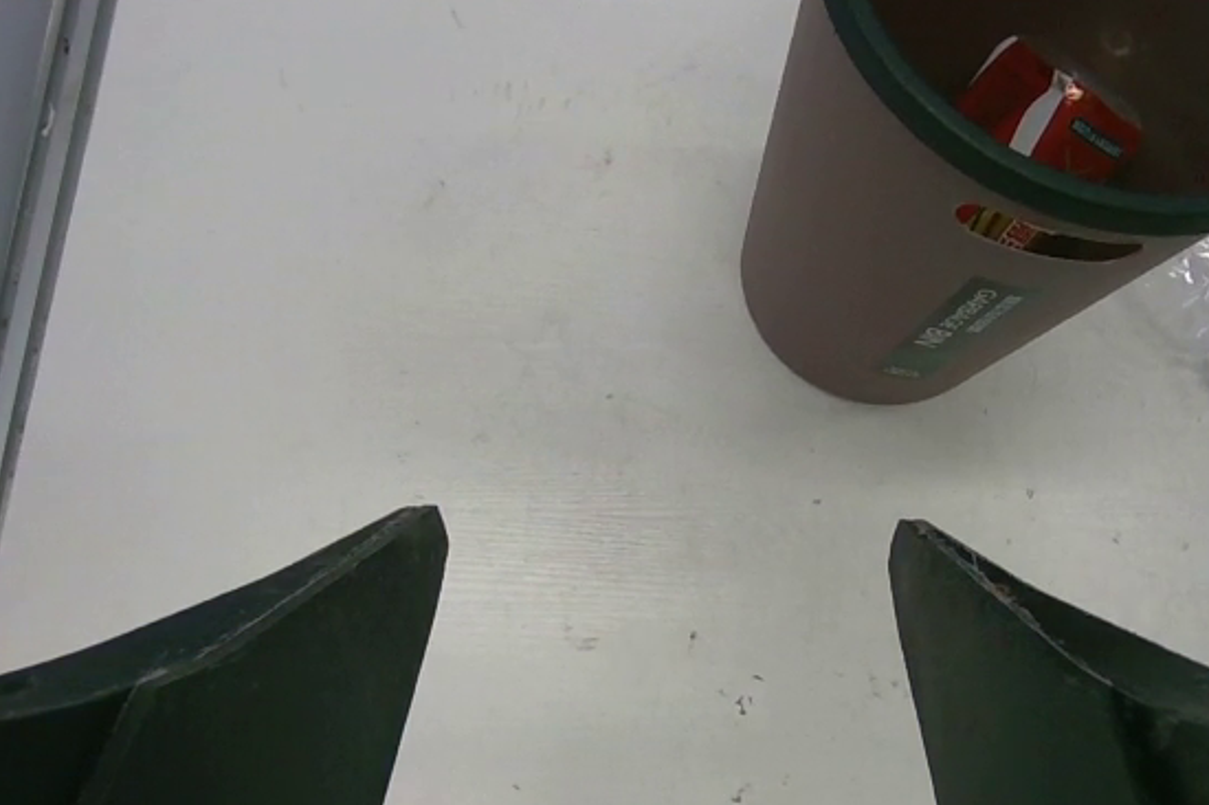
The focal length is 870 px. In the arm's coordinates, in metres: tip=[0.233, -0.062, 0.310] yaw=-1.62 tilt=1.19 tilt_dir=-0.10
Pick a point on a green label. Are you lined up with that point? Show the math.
Green label: at (983, 302)
Spot straight below the gripper: (609, 642)
Gap right in the image ≈ 0.130 m
Gap up in the image ≈ 0.118 m
Image right, in the arm's axes = (cos(yaw), sin(yaw)) = (cos(-1.62), sin(-1.62)) = (-0.049, -0.999)
Image up, in the arm's axes = (-sin(yaw), cos(yaw)) = (0.999, -0.049)
Move = gap right × image right + gap up × image up = 0.130 × (-0.049, -0.999) + 0.118 × (0.999, -0.049) = (0.112, -0.136) m
Goal = tip + move = (0.233, -0.062) + (0.112, -0.136) = (0.345, -0.198) m
Length of the move = √(0.112² + (-0.136)²) = 0.176 m
Lined up (within 0.02 m)? 0.176 ≥ 0.02, so no
